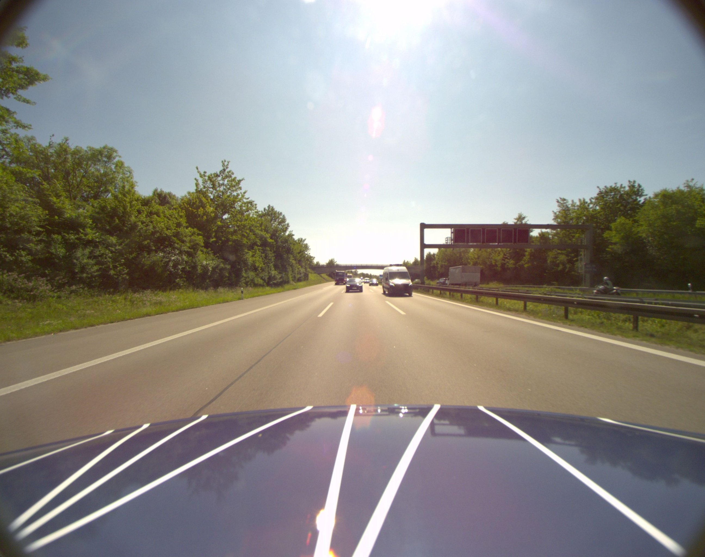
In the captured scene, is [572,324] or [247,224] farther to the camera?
[247,224]

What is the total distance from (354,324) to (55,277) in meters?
14.5

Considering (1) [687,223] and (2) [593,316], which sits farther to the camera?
(1) [687,223]

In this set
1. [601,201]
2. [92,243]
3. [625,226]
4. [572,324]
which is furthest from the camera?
[601,201]

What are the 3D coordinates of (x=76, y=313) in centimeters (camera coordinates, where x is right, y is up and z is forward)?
(-1264, -149, 1127)

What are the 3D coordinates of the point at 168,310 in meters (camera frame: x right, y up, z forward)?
(-9.99, -1.56, 13.36)

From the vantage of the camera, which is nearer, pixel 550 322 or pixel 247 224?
pixel 550 322

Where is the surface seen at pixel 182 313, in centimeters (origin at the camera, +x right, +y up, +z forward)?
(-936, -178, 1353)

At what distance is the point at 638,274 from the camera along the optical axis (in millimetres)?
26238

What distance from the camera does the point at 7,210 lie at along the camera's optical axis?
394 inches

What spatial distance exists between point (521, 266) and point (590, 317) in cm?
4231

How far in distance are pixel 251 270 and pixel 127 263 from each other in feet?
60.3

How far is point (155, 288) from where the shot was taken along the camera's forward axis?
56.6 ft

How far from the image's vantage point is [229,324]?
385 inches

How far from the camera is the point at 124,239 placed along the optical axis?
15.7m

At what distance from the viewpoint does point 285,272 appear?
50315 mm

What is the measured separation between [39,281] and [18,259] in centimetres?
117

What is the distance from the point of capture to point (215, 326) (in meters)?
9.30

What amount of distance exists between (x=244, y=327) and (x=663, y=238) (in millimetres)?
36908

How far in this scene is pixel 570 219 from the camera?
3427cm

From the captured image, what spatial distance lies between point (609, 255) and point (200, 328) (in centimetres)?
4082

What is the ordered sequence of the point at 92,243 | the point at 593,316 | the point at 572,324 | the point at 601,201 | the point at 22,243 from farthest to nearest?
1. the point at 601,201
2. the point at 92,243
3. the point at 22,243
4. the point at 572,324
5. the point at 593,316

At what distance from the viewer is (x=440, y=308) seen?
43.2 feet
